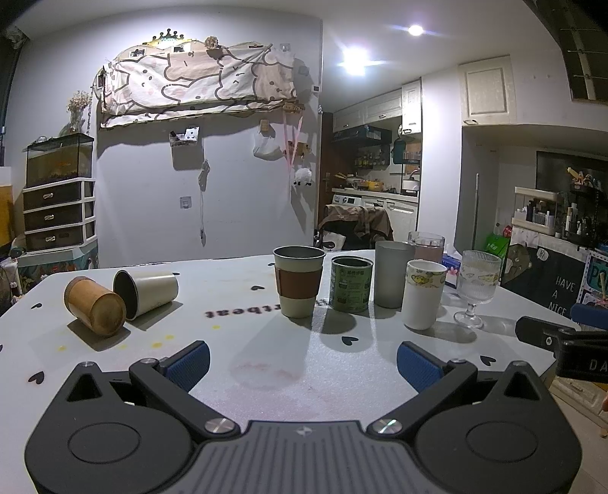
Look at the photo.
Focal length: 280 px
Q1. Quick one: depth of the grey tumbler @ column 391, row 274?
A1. Around 0.475 m

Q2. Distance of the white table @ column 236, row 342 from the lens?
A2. Around 0.373 m

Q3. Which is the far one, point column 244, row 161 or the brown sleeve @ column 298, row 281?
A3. Point column 244, row 161

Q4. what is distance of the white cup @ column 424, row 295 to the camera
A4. Around 0.392 m

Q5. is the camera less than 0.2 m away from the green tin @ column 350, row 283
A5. Nope

